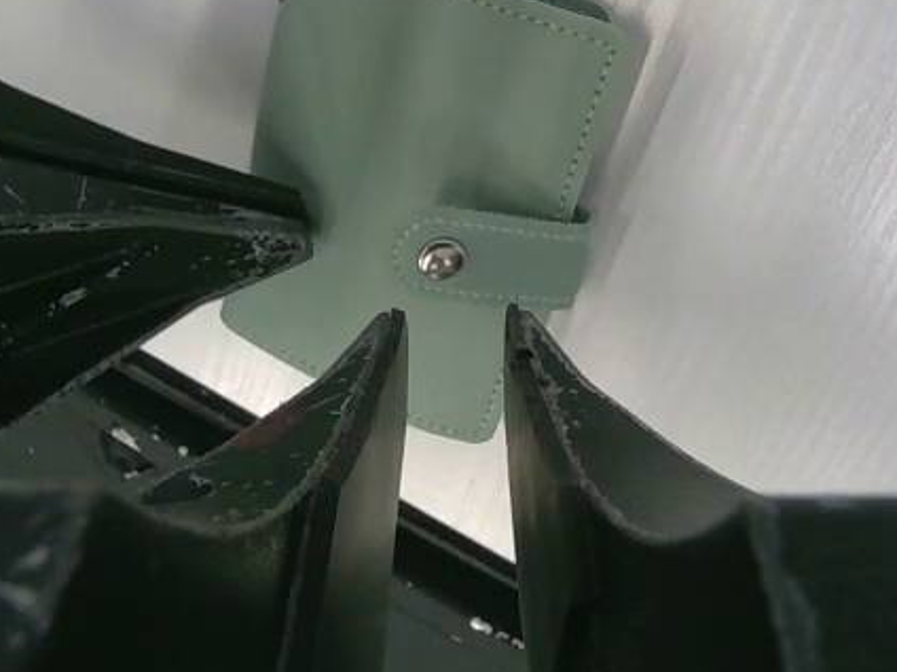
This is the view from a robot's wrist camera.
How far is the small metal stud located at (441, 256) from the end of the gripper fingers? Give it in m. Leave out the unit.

0.028

